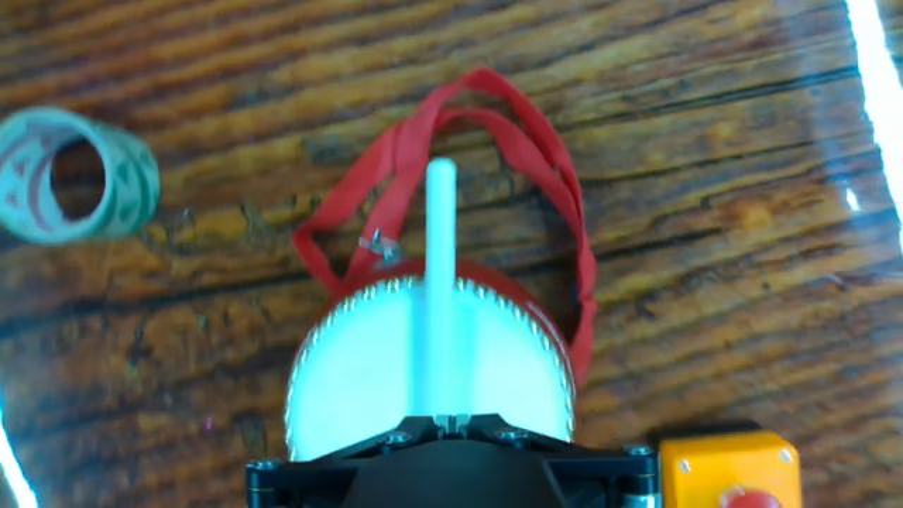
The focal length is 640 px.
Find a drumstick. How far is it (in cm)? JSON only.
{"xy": [438, 223], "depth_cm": 34.1}
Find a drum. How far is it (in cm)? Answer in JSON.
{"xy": [353, 381], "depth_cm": 35.9}
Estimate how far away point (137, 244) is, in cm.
47.2
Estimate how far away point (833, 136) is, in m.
0.455
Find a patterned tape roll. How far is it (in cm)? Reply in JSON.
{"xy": [38, 129], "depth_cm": 42.5}
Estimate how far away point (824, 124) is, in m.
0.454
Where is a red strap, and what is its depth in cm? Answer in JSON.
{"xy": [534, 150], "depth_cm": 44.4}
